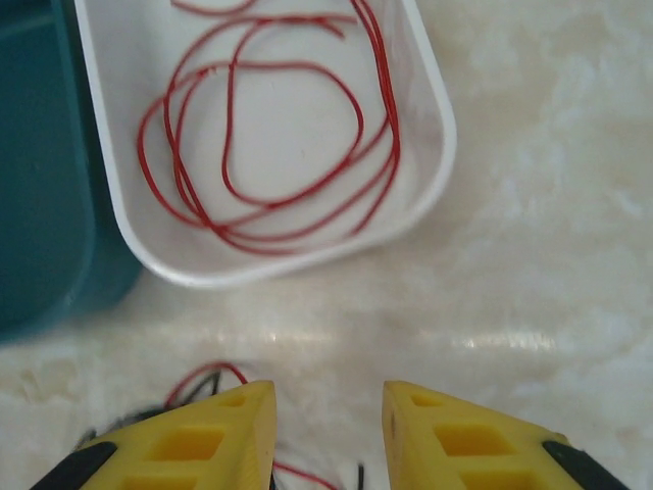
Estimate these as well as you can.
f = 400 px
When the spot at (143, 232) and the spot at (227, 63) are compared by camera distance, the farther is the spot at (227, 63).
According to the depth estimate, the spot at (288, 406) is 9 inches from the camera.
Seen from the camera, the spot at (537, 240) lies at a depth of 9 inches.
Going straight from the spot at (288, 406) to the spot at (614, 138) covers 10 inches.
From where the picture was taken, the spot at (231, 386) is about 9 inches away.
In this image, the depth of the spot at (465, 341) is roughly 9 inches.
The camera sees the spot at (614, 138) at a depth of 9 inches.
